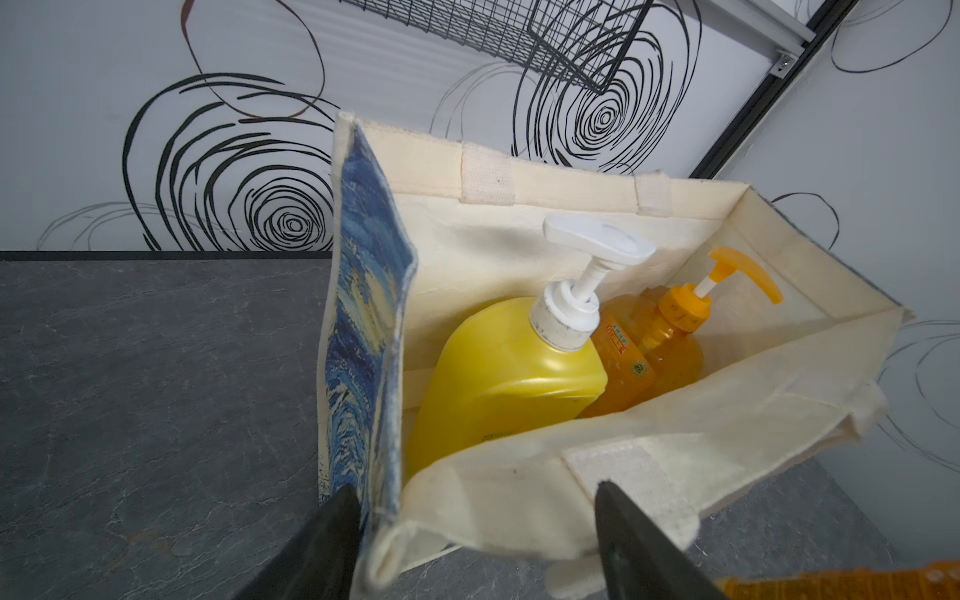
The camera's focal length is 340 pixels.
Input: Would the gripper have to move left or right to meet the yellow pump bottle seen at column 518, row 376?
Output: right
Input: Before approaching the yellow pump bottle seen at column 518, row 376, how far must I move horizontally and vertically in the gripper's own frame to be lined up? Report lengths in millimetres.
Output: 23 mm right, 30 mm down
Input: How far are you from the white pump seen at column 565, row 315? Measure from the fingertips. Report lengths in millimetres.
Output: 104 mm
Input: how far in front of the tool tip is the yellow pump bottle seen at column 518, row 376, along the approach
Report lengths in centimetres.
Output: 9 cm
